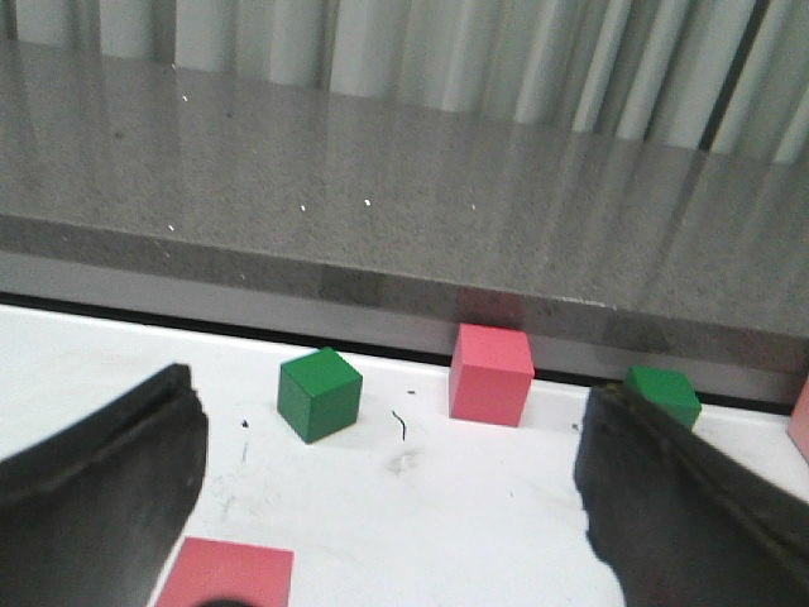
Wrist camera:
Tell me the width of the red block at (493, 366) in the real world.
A) 2 centimetres
B) 6 centimetres
C) 3 centimetres
B
How wide does the hand have to open to take the green cube at (319, 386)?
A) 14 centimetres
B) 4 centimetres
C) 8 centimetres
D) 24 centimetres
C
How far is the green cube at (319, 386) from the red block at (493, 366)?
A) 53 centimetres
B) 14 centimetres
C) 7 centimetres
D) 28 centimetres
B
